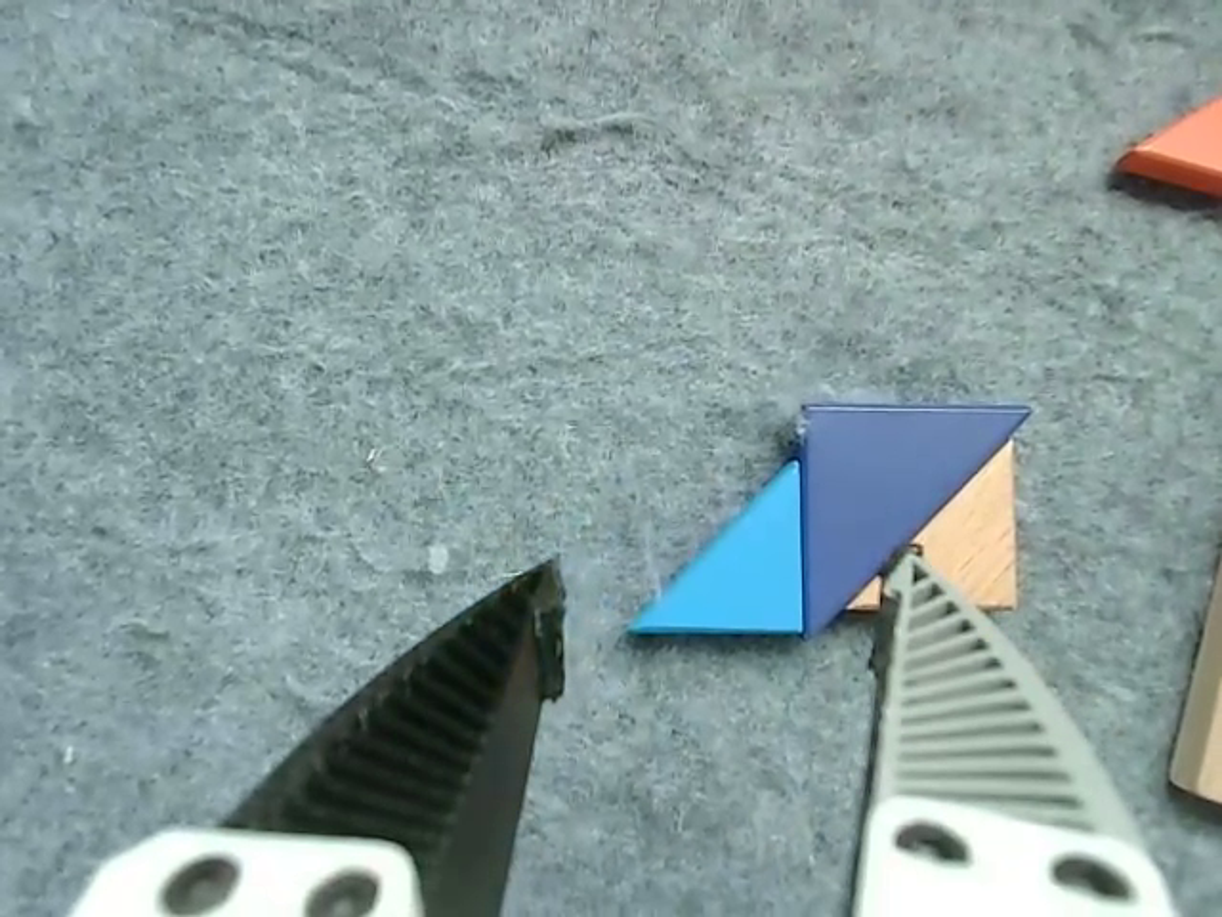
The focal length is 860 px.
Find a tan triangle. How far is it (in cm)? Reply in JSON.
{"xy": [969, 543], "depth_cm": 17.3}
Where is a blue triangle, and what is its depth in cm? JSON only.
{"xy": [739, 587], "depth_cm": 17.0}
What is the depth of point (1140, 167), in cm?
18.5
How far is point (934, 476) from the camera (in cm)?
17.3
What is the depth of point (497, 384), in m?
0.181
